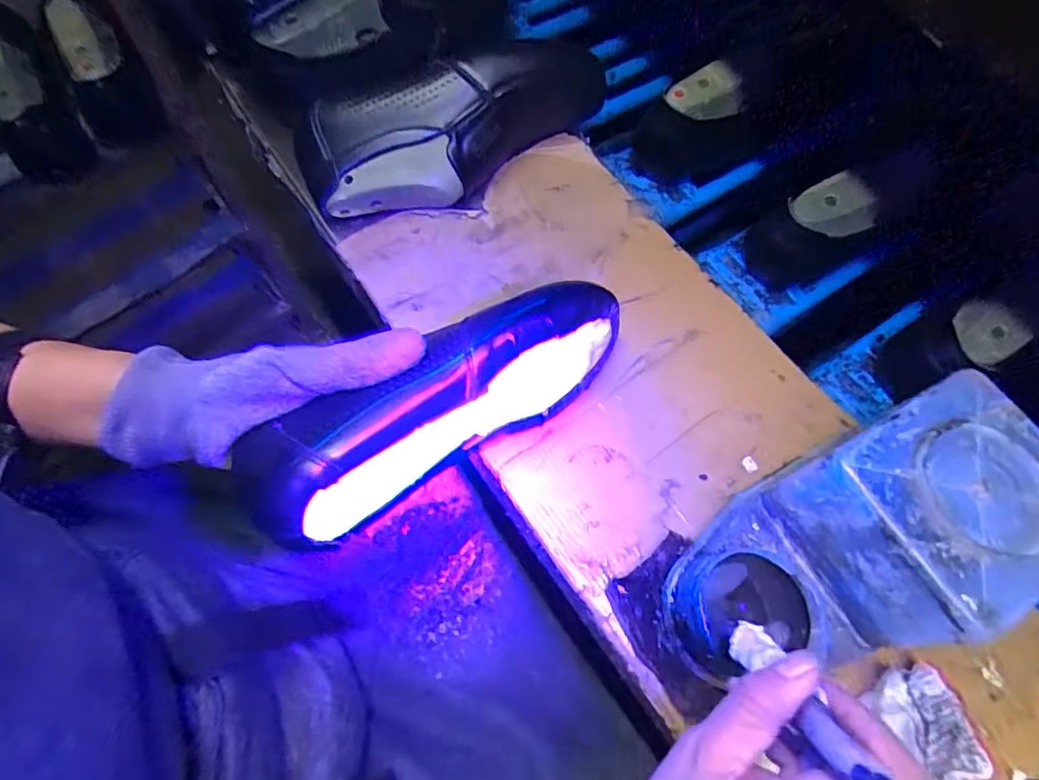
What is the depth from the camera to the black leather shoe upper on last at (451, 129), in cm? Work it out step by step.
Edges: (307, 180), (606, 79)
True span across the line of sight ≈ 25.4 cm
Span in pixels = √((606 − 307)² + (180 − 79)²) = 316 px
Focal length ≈ 550 px
Depth = focal length × true span ÷ span in pixels = 550 × 25.4 ÷ 316 = 44.2 cm
